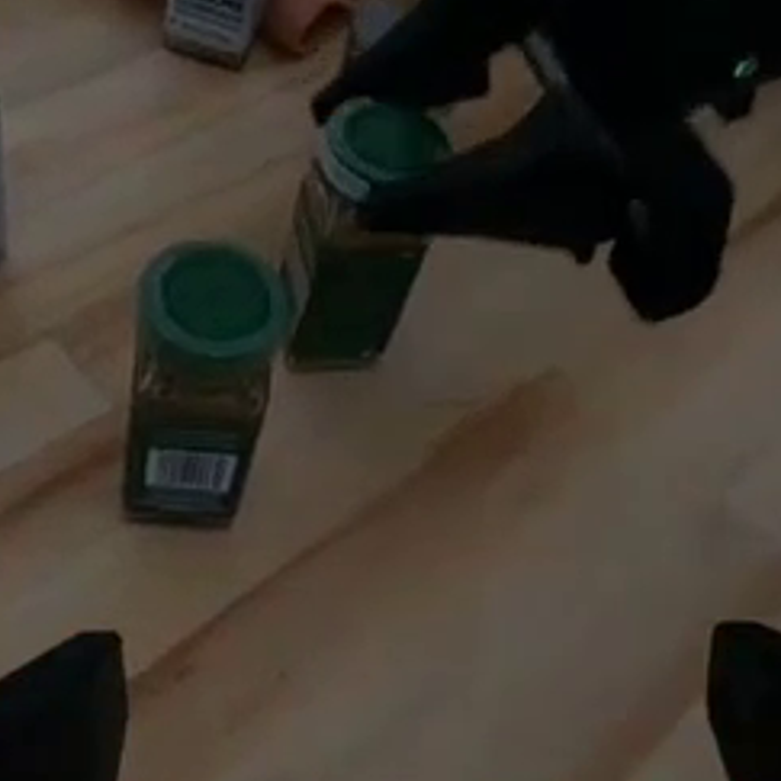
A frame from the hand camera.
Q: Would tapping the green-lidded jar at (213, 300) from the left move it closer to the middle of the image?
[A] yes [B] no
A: [A]
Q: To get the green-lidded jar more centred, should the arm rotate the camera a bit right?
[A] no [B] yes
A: [A]
